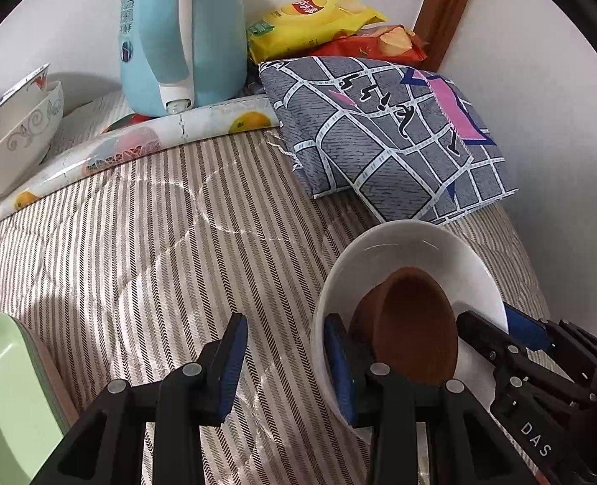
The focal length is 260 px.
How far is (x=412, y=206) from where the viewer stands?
0.150 metres

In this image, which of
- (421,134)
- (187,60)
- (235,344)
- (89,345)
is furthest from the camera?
(421,134)

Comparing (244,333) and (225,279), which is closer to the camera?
(244,333)

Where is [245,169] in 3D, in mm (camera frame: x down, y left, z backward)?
(-62, 45, -208)

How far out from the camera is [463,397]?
58mm

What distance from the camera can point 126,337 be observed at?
130 millimetres

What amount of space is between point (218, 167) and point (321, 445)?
0.223m

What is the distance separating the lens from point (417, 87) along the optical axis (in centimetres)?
21.3

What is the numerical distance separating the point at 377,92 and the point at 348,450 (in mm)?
289

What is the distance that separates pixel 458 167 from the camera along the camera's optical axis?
218 millimetres

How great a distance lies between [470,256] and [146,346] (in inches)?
8.26

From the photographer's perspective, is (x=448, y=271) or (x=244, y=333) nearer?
(x=244, y=333)

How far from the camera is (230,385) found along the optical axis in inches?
3.07

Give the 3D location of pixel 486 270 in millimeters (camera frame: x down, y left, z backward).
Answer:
(16, -118, -128)

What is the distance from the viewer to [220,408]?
0.062 m

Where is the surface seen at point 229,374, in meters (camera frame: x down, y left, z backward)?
(0.047, 0.024, -0.081)

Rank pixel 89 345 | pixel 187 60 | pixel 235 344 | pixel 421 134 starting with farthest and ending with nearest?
pixel 421 134 → pixel 187 60 → pixel 89 345 → pixel 235 344

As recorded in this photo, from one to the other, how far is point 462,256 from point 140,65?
0.302 meters

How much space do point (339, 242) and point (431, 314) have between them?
0.086m

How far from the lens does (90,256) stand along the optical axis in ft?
0.489

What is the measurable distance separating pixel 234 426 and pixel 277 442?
2.8 cm

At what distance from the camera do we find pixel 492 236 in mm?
229

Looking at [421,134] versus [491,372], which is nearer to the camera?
[491,372]
